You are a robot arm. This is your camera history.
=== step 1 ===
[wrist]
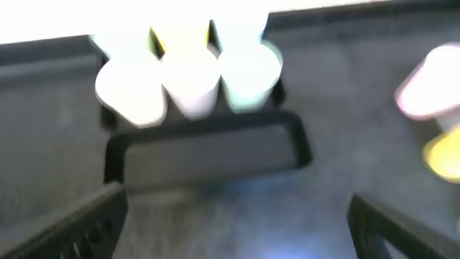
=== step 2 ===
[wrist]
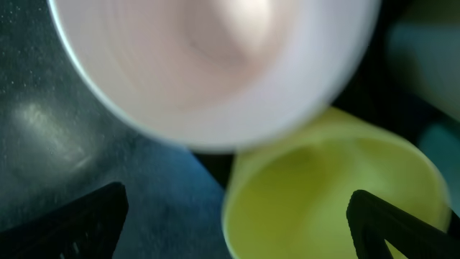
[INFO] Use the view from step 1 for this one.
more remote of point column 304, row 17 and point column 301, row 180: point column 304, row 17
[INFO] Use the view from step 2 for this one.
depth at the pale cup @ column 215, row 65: 142 millimetres
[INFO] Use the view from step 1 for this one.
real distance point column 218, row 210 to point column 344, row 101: 267 millimetres
